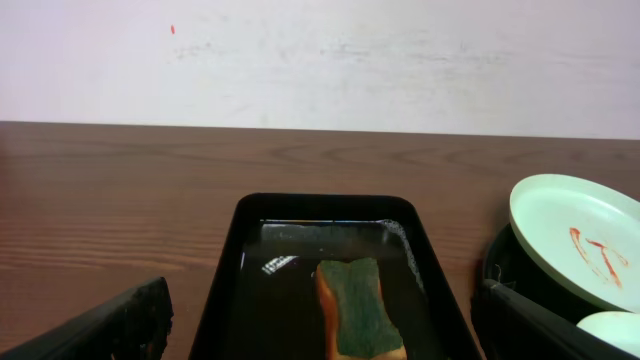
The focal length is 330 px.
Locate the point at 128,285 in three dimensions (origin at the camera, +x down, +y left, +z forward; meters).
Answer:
(0.095, 0.176, 0.292)

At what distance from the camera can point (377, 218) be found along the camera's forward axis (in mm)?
369

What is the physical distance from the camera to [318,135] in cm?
59.2

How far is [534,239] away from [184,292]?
349 mm

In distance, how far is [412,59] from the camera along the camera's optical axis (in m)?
0.56

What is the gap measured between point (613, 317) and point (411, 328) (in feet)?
0.53

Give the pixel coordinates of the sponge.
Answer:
(359, 304)

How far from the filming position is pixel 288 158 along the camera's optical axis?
0.51m

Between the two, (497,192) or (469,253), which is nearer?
(469,253)

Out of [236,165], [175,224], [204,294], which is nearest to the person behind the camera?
[204,294]

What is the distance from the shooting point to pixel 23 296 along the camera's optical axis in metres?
0.28

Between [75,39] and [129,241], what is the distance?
1.291ft

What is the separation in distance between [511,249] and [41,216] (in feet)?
1.72

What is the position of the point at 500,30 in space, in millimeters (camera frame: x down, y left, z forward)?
(-252, -298, 541)

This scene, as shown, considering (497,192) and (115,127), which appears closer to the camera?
(497,192)

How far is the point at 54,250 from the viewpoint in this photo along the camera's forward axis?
324mm

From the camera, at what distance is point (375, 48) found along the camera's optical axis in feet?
1.79

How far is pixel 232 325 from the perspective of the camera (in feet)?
0.86
